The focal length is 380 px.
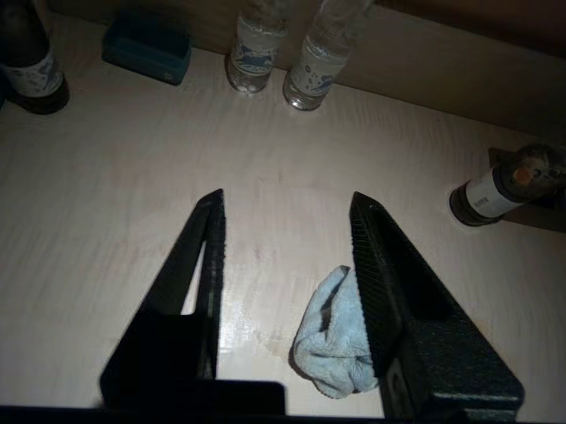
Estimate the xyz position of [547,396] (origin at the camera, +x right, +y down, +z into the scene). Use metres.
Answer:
(0.352, 0.247, 0.532)

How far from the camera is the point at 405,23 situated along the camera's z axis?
1.638ft

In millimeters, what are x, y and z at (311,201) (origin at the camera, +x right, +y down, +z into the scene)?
(37, -14, 531)

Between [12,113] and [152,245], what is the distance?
0.252 metres

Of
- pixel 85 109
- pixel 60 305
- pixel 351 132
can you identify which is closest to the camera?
pixel 60 305

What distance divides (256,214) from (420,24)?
31.7cm

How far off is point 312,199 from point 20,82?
0.383 metres

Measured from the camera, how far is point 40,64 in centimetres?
40.4

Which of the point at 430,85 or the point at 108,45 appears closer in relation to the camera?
the point at 108,45

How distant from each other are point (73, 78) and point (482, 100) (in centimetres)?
60.8

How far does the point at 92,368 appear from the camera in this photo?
0.391 m

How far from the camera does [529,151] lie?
476 mm

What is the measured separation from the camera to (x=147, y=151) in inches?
19.39

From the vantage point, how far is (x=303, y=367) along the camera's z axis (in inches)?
17.34

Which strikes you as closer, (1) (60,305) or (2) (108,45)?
(1) (60,305)

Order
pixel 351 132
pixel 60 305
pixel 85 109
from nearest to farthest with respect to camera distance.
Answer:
pixel 60 305 < pixel 85 109 < pixel 351 132

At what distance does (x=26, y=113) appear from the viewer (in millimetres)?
468

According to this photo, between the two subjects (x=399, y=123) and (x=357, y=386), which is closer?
(x=357, y=386)

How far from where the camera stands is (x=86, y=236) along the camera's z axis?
1.429 feet

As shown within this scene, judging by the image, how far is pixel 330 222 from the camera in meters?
0.528

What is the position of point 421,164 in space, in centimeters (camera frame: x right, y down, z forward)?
(21.0, -7.2, 60.5)

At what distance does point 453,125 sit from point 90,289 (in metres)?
0.596

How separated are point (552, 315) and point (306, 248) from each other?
14.98 inches
